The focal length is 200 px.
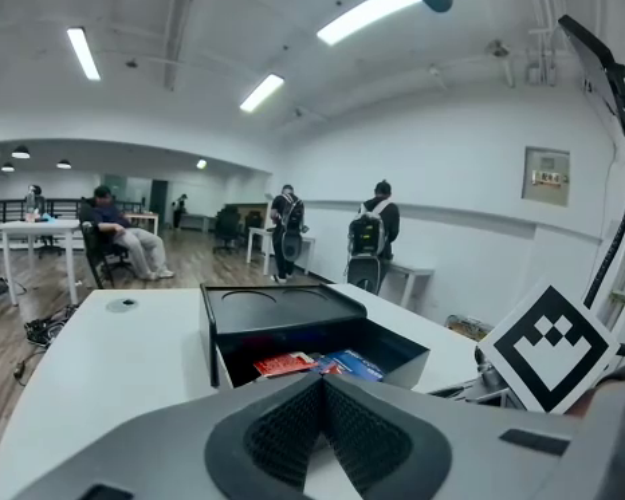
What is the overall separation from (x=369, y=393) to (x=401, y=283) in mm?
2444

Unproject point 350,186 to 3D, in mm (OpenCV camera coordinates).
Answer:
(583, -982, 3077)

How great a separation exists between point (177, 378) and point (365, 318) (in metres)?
0.279

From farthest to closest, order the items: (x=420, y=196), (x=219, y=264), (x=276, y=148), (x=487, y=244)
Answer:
(x=276, y=148), (x=219, y=264), (x=420, y=196), (x=487, y=244)

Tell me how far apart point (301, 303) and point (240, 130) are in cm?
468.6

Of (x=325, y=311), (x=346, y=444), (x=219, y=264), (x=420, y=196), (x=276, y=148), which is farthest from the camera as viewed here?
(x=276, y=148)

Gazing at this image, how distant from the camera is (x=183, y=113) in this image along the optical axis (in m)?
3.153

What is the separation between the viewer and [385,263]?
1.986 meters

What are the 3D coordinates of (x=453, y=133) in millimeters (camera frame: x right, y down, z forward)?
(1591, -1386, 1907)

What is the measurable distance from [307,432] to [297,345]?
0.575ft

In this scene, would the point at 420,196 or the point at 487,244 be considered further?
the point at 420,196

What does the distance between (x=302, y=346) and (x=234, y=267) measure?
135.37 inches

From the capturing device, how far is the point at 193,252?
3.941m

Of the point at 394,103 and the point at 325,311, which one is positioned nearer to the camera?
the point at 325,311

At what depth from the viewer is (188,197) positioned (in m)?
4.623

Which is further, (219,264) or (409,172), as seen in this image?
(219,264)

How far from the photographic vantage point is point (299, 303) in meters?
0.321

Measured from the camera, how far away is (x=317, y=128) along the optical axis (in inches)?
146.35

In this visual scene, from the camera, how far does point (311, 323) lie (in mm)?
257

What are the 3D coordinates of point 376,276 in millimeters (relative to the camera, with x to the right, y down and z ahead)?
(599, 246, 1840)

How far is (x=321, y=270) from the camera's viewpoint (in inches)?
138.57

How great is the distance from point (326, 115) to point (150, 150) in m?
3.798

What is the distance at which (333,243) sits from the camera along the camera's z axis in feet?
10.940
